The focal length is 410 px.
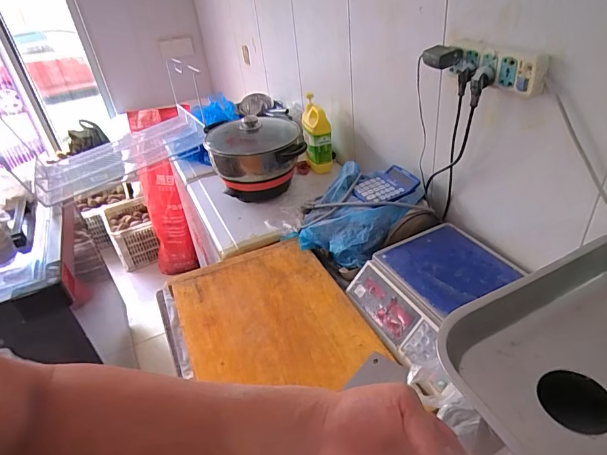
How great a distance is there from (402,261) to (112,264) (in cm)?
209.2

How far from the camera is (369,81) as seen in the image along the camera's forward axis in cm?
131.7

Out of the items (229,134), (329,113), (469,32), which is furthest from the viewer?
(329,113)

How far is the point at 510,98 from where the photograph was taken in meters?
0.733

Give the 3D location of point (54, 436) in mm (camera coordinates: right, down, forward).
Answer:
(-195, 165, 330)

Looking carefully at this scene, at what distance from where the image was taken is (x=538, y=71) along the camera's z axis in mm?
668

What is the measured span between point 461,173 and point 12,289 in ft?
3.799

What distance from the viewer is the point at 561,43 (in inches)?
26.12

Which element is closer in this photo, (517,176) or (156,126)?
(517,176)

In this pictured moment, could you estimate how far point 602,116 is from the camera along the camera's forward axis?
0.622 meters

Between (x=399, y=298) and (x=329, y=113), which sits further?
(x=329, y=113)

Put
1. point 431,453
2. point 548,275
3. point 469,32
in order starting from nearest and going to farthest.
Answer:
point 431,453
point 548,275
point 469,32

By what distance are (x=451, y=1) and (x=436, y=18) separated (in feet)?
1.090

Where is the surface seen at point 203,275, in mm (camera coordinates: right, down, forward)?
(-249, 121, 1036)

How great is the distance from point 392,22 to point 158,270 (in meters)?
1.944

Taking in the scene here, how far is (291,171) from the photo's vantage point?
1.281 metres

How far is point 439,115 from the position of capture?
3.085ft

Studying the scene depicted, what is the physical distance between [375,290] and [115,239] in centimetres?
195.7

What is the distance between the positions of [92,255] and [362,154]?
1706 mm

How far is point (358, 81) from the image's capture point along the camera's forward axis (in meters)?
1.328

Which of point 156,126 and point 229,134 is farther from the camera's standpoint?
point 156,126

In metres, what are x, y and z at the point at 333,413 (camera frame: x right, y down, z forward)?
(0.025, 0.151, 0.330)

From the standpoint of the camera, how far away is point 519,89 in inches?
27.44
